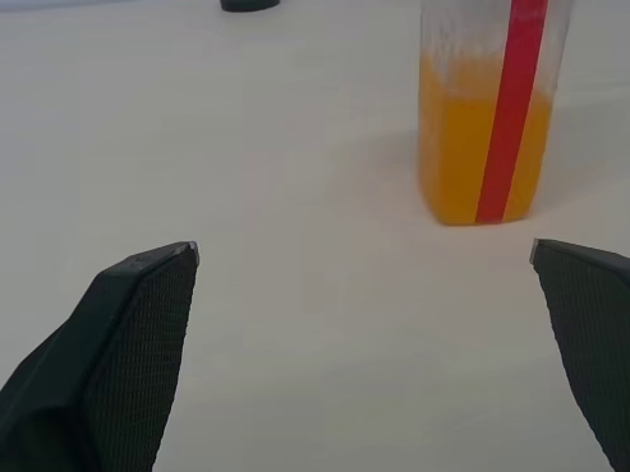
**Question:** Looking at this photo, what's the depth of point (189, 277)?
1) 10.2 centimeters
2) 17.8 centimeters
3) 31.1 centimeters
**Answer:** 1

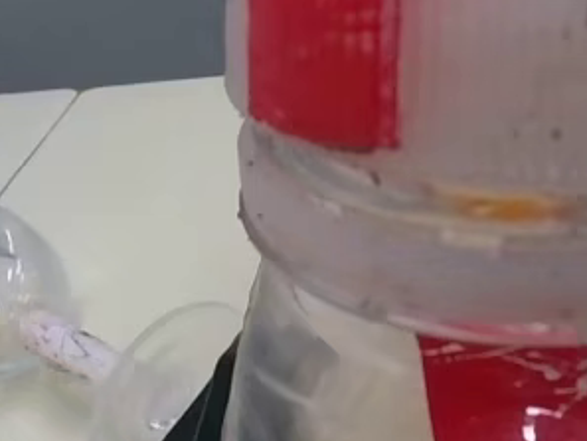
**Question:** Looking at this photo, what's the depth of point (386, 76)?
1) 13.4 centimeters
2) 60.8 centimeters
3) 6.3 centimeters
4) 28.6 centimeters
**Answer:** 3

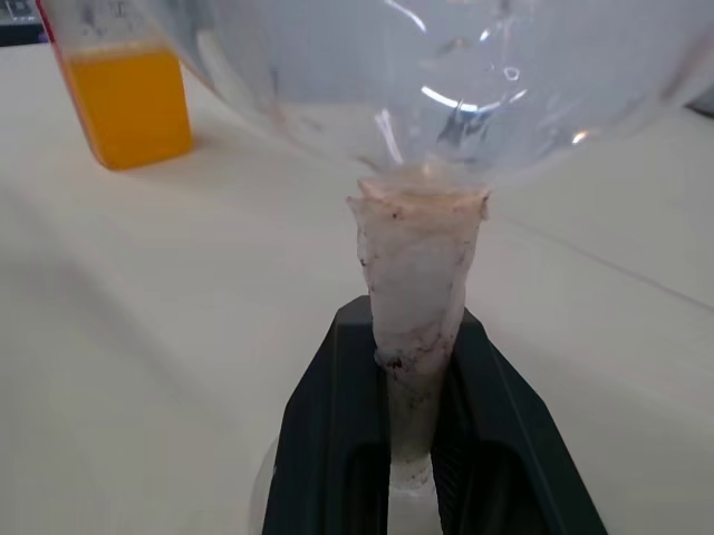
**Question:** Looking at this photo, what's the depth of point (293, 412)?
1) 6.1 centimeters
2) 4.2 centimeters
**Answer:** 1

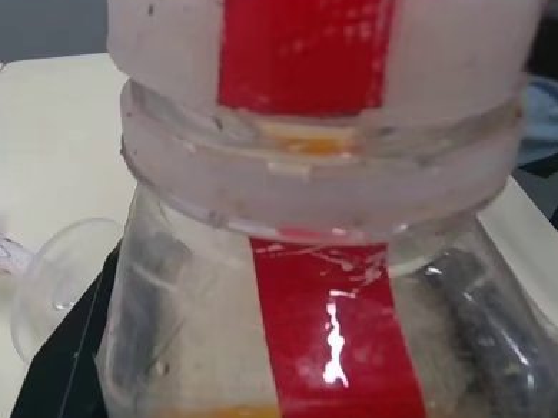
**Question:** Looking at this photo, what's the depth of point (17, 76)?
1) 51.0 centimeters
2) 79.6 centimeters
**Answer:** 1

